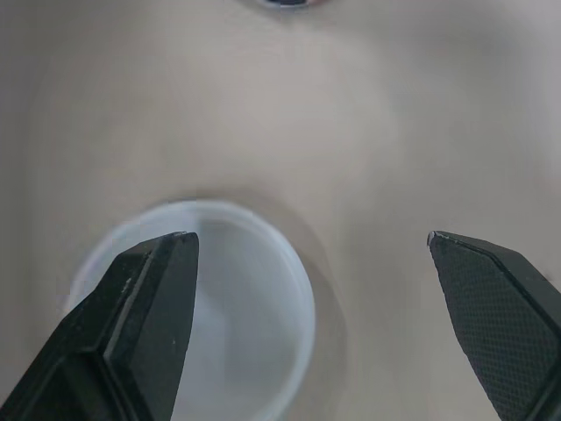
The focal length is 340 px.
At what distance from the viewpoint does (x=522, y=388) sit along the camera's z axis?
65 mm

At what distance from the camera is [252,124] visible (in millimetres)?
120

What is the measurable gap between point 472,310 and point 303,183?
0.200ft

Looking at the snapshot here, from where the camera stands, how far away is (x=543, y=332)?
0.062 m

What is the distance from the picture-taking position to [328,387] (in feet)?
0.311

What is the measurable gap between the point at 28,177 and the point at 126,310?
7.5cm

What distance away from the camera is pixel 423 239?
109mm

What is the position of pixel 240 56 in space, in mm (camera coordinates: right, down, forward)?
(-15, -57, 127)

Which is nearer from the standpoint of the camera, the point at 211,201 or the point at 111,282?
the point at 111,282

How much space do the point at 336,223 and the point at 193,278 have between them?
0.157ft

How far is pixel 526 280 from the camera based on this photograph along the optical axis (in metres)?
0.068

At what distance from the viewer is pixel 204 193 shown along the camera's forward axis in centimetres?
11.2

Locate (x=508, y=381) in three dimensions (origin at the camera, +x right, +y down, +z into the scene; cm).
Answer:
(4.5, 3.4, 6.8)

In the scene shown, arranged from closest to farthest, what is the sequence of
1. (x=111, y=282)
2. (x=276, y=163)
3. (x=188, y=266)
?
1. (x=111, y=282)
2. (x=188, y=266)
3. (x=276, y=163)

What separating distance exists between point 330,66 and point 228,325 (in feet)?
0.322

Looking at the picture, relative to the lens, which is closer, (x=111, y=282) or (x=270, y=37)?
(x=111, y=282)

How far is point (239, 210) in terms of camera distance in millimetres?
111

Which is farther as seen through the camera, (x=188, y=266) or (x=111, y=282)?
(x=188, y=266)

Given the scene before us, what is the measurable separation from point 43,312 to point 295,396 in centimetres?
7.4

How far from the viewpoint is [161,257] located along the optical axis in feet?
0.245

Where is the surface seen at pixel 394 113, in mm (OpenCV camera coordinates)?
(41, -36, 126)

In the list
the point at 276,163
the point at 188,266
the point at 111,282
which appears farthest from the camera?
the point at 276,163

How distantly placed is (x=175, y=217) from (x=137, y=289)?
4.5 cm
